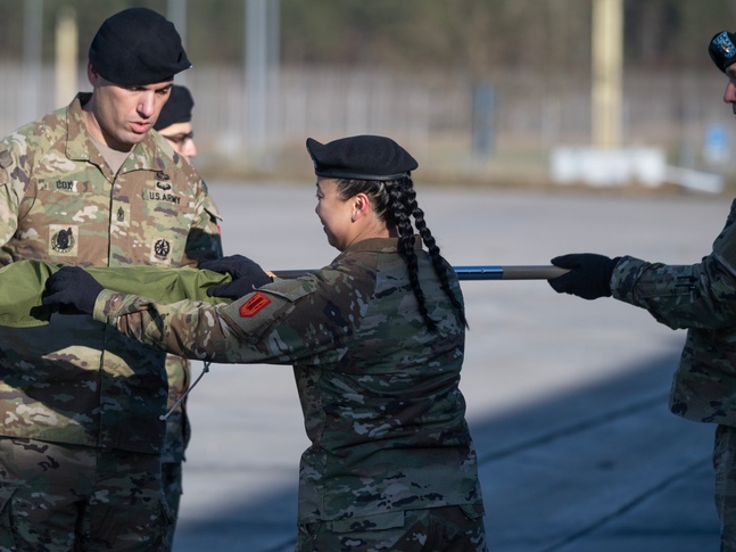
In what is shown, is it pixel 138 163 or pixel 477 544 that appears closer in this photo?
pixel 477 544

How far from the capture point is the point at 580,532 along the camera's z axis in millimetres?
15658

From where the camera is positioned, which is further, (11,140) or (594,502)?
(594,502)

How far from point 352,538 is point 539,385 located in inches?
616

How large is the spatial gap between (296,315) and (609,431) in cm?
1252

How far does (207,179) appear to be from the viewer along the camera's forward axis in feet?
249

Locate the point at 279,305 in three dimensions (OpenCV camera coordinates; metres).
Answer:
(-0.23, 0.08, 7.86)

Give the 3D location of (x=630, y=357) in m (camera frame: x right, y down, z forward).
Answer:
(2.22, 0.69, 25.86)

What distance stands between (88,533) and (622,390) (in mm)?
13961

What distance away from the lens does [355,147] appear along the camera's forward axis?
26.0 feet

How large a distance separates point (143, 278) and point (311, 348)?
4.05ft

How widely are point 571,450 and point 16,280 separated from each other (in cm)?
1078

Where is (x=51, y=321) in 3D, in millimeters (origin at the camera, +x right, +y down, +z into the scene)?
(-970, 140, 9374)

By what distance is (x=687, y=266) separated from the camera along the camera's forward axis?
30.9ft

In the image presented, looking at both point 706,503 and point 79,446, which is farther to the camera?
point 706,503

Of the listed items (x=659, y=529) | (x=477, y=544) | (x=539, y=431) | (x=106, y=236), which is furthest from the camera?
(x=539, y=431)

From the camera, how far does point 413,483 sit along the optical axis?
7977 mm

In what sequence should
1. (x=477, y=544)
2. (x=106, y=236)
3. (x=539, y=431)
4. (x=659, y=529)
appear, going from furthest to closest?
1. (x=539, y=431)
2. (x=659, y=529)
3. (x=106, y=236)
4. (x=477, y=544)

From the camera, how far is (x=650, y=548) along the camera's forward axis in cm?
1501

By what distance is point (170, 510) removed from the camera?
32.4 feet

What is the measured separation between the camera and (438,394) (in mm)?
8056

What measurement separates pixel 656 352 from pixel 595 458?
7696 mm

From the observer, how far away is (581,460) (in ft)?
61.0
